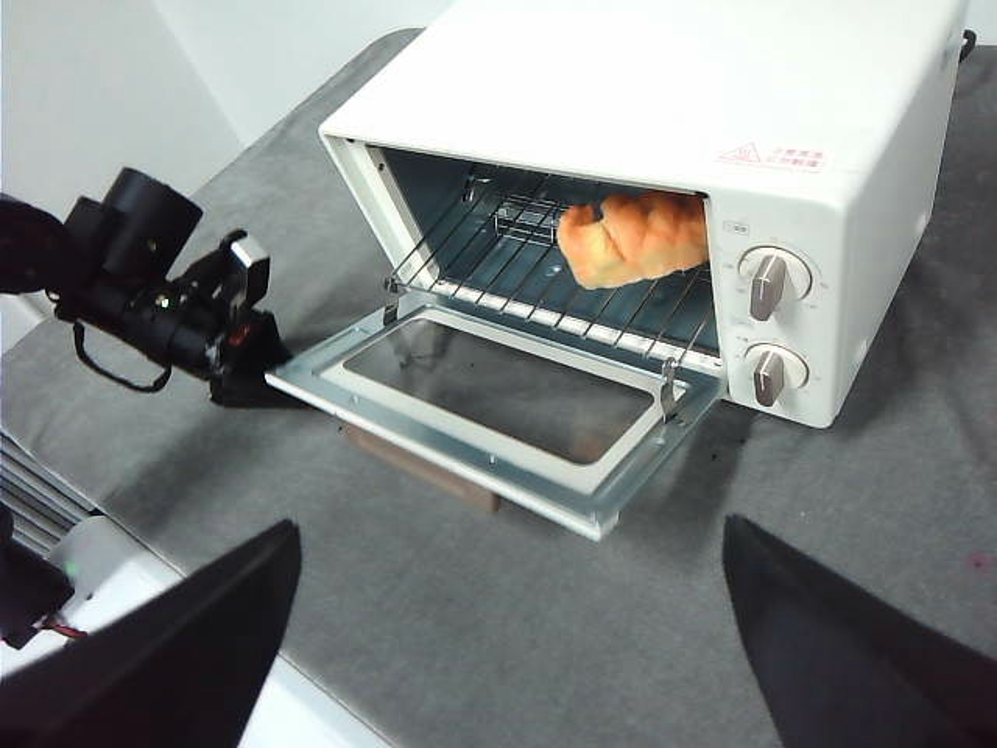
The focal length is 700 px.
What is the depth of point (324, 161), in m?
0.894
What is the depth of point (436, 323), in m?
0.606
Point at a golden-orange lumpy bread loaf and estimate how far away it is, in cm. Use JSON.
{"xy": [648, 234], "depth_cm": 43.0}
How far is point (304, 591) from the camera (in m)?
0.501
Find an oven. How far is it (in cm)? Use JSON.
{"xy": [552, 390], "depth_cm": 55.1}
